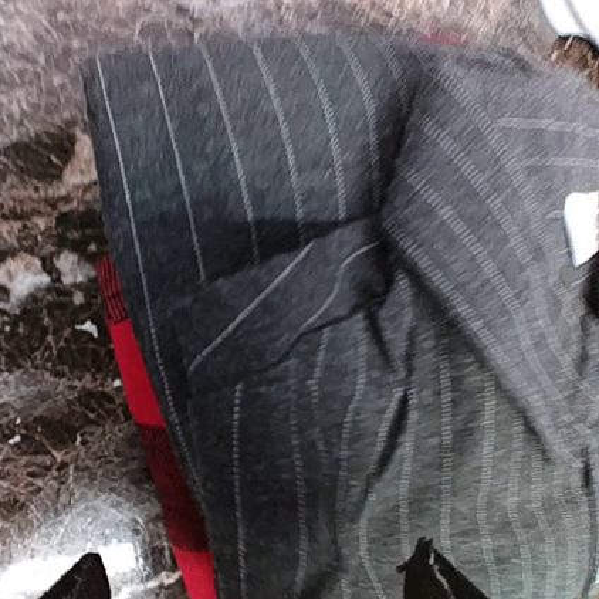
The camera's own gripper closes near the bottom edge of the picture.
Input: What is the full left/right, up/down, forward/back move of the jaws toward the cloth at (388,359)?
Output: 2.8 cm to the right, then 3.7 cm up, then 2.8 cm forward
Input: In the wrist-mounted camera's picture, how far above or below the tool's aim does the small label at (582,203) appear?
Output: 6.8 cm up
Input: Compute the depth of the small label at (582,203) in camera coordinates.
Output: 13.2 cm
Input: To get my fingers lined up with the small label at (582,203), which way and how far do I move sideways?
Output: 10.8 cm to the right
